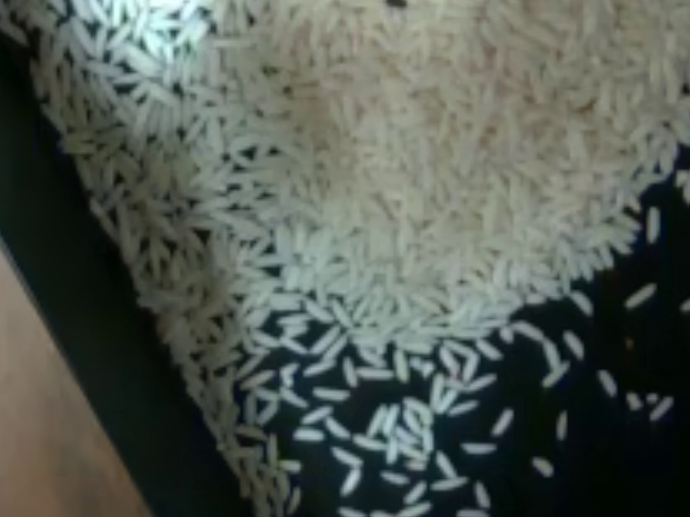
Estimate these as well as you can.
The z-distance from the camera to the point at (345, 131) is 0.19 m.
For the point at (98, 401) versus the point at (681, 358), the deeper object is the point at (681, 358).
Along the camera's viewing axis, the point at (255, 361) is 0.20 m out.
